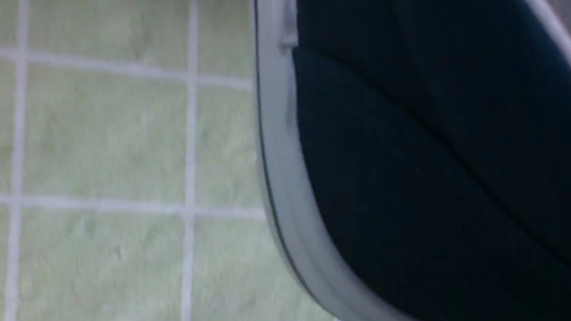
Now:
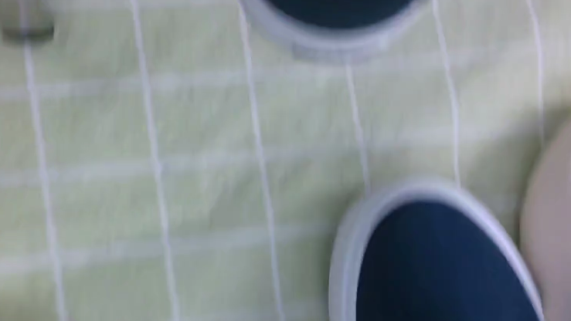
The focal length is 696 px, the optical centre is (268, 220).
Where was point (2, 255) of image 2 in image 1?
out of view
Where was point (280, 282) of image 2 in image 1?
out of view
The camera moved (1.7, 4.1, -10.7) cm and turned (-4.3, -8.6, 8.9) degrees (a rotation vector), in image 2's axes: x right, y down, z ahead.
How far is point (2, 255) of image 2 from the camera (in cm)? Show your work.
In image 1: out of view, so can't triangulate
Estimated depth ≈ 29.0 cm
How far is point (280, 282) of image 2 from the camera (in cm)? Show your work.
In image 1: out of view, so can't triangulate
Estimated depth ≈ 31.3 cm
